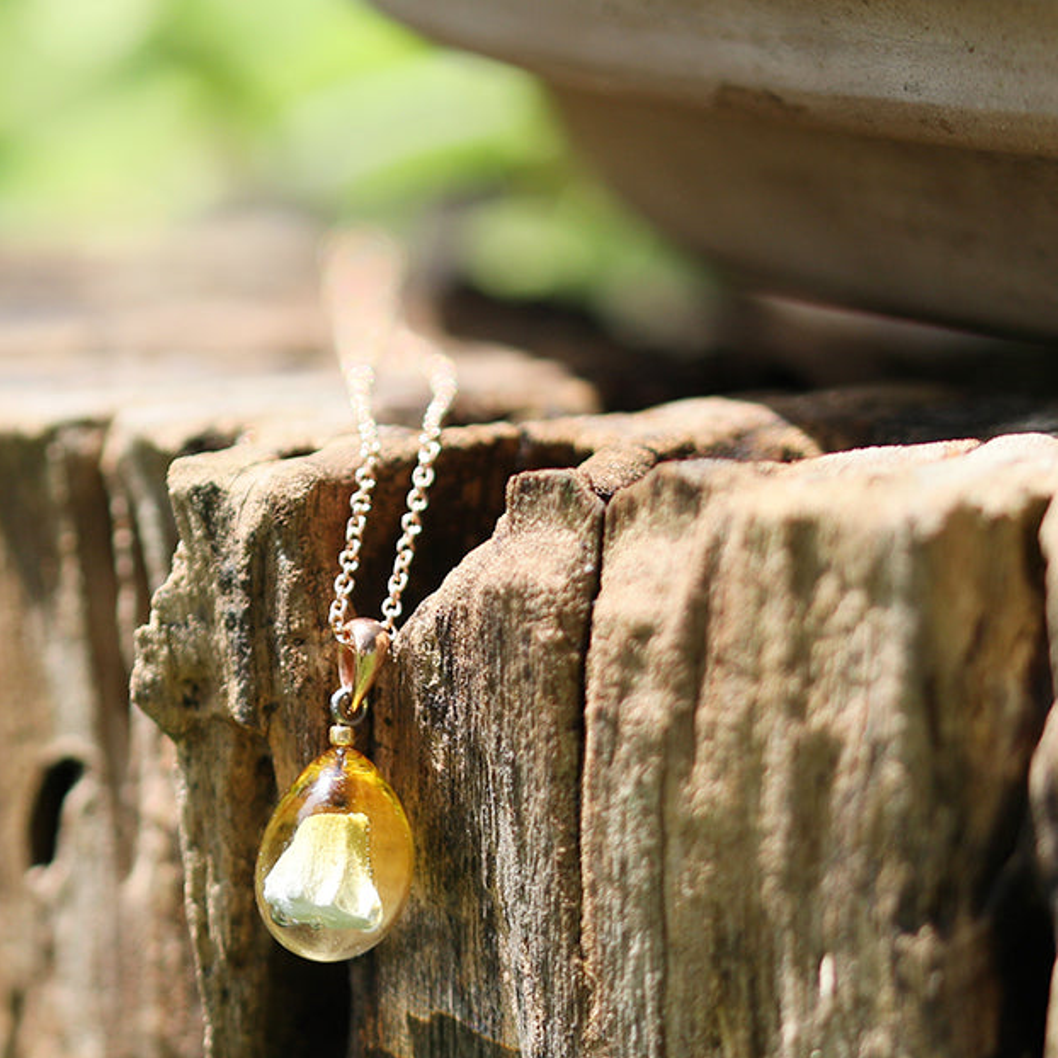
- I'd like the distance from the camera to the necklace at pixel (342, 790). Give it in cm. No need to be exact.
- 25 cm
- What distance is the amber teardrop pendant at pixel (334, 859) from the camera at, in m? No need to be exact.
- 0.24 m
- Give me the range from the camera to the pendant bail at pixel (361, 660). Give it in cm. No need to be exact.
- 25 cm
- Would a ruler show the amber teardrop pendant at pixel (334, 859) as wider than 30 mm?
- no
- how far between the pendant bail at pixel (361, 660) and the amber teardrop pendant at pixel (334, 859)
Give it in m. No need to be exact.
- 0.02 m
